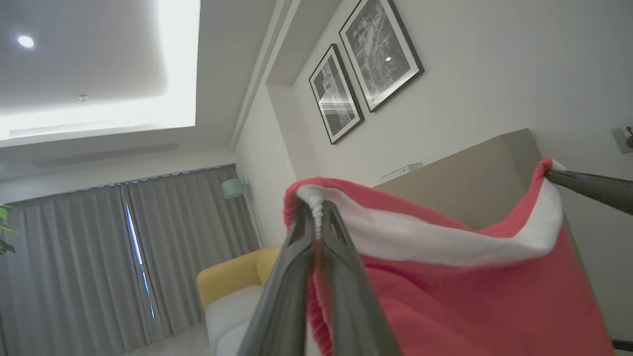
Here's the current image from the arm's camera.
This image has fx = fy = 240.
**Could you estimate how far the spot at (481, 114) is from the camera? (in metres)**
Approx. 1.05 m.

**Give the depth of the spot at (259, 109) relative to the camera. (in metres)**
Approx. 2.45 m.

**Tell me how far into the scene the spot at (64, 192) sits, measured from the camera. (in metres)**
Approx. 2.75 m.

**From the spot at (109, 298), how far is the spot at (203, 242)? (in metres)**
Approx. 1.18 m.

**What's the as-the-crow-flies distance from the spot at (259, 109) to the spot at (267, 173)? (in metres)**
Approx. 0.67 m.

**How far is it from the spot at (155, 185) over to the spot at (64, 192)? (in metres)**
Approx. 0.95 m.

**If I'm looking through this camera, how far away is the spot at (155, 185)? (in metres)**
Approx. 3.25 m.

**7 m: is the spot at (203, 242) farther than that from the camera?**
No.

